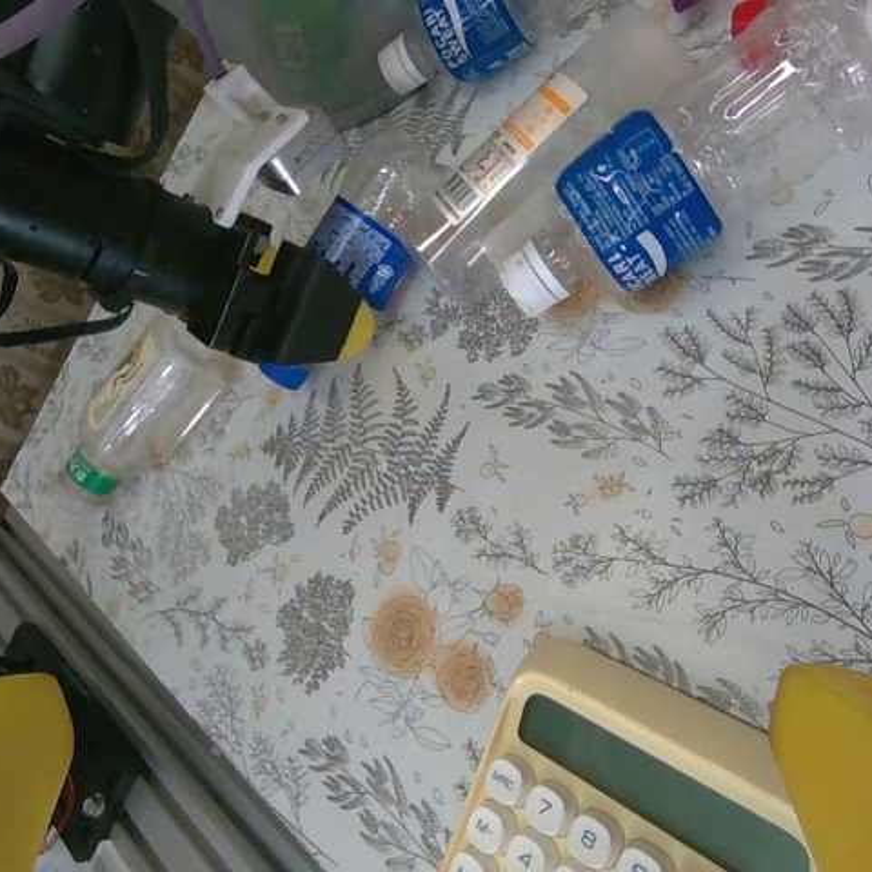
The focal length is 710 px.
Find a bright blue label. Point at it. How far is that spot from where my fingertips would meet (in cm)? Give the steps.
Where the fingertips would meet: at (421, 705), depth: about 9.3 cm
Bright blue label: at (631, 195), depth: about 28.4 cm
Forward = object depth - fingertip depth = 28.4 - 9.3 = 19.1 cm
Right of the fingertips: about 8.7 cm
Down from the fingertips: about -13.2 cm
Distance = sqrt(forward^2 + right^2 + down^2) = sqrt(19.1^2 + 8.7^2 + (-13.2)^2) = 24.8 cm
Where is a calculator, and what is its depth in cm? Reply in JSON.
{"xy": [611, 771], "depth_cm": 25.0}
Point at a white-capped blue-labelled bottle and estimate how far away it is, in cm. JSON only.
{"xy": [465, 37], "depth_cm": 40.5}
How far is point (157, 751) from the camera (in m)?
0.43
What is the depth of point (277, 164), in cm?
34.5
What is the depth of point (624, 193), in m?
0.28
